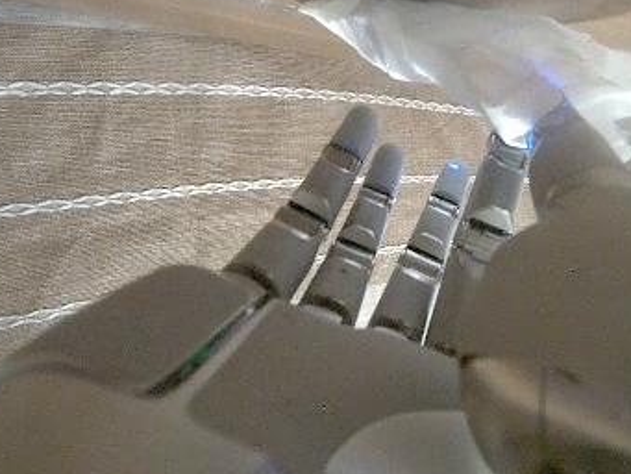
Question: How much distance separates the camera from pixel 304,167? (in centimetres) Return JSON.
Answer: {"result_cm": 56.7}

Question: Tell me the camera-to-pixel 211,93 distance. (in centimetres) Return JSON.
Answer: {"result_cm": 51.6}

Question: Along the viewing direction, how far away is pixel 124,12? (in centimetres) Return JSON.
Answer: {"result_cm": 39.6}

